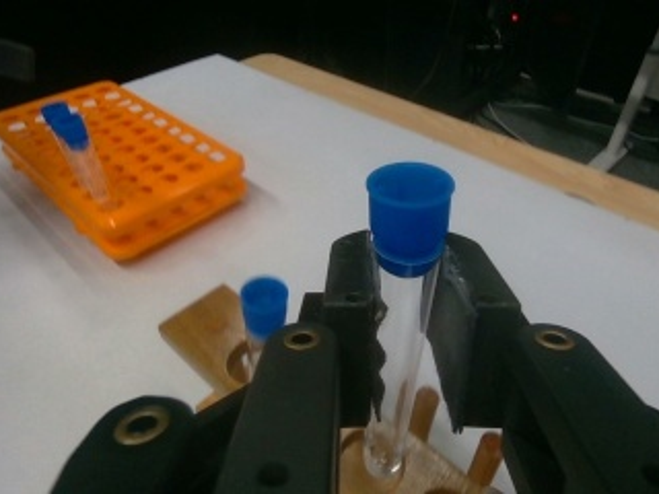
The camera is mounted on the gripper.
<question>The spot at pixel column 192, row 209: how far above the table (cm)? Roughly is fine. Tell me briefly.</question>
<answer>Its height is 2 centimeters.</answer>
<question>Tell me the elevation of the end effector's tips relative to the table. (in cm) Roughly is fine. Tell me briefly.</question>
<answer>The tips are 16 centimeters up.</answer>
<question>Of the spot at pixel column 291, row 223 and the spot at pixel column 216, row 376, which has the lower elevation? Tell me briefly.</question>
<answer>It's the spot at pixel column 291, row 223.</answer>
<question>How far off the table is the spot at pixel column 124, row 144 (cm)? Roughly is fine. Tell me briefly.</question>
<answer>It's 5 centimeters up.</answer>
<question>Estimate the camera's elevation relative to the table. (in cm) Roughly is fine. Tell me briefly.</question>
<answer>The camera is at 24 centimeters.</answer>
